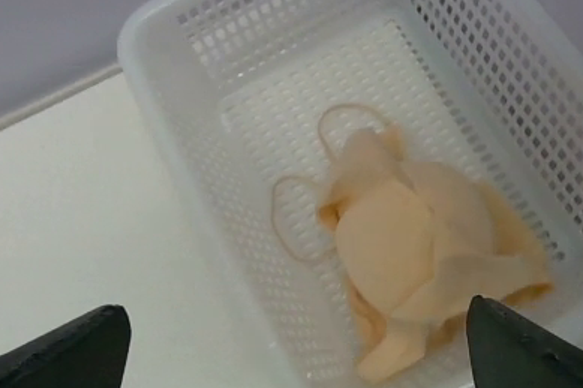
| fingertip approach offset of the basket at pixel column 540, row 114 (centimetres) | 25 |
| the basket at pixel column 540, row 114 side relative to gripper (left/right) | right |
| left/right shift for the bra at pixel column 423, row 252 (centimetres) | right 7 |
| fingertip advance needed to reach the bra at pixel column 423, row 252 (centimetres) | 14 |
